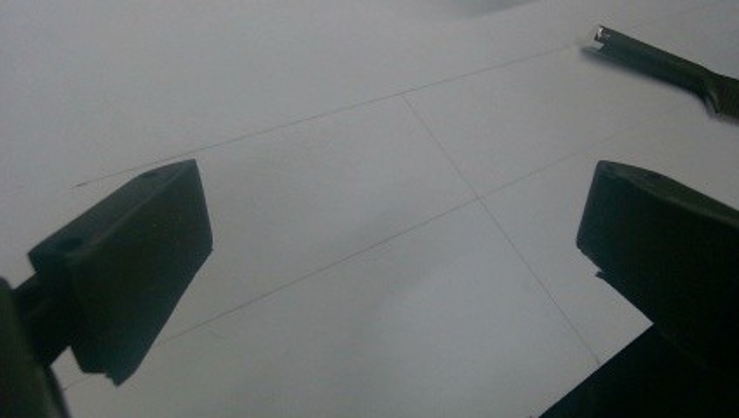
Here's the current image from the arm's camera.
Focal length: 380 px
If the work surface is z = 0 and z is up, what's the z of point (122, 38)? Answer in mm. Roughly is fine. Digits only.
0
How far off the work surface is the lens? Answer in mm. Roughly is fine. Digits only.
180
